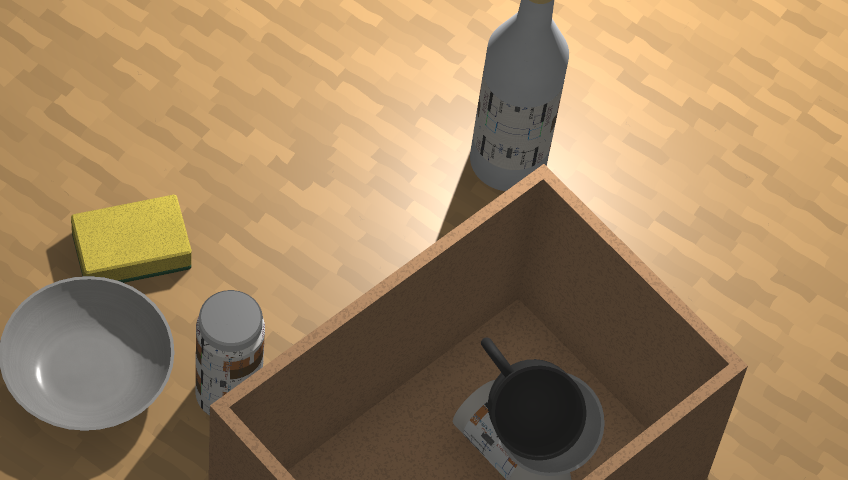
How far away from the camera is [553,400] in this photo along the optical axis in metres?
2.575

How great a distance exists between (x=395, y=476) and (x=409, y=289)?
0.690 ft

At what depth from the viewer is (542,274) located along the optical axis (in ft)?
8.735

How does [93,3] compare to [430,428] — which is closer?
[430,428]

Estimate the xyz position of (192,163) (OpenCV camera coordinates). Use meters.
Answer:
(-0.224, -0.074, 2.788)

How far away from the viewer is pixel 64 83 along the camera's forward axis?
2.824 m

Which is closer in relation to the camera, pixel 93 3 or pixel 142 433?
pixel 142 433

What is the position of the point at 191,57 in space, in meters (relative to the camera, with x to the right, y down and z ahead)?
(-0.229, -0.180, 2.850)

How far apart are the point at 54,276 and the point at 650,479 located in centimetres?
60.6

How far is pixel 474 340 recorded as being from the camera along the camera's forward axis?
270.9 centimetres

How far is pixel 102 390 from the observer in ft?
8.705

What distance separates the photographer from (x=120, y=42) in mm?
2852

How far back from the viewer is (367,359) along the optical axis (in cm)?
256.5

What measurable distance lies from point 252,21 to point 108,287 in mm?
351

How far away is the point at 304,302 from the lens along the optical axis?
2.720 m

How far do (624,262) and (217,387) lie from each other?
1.262 feet
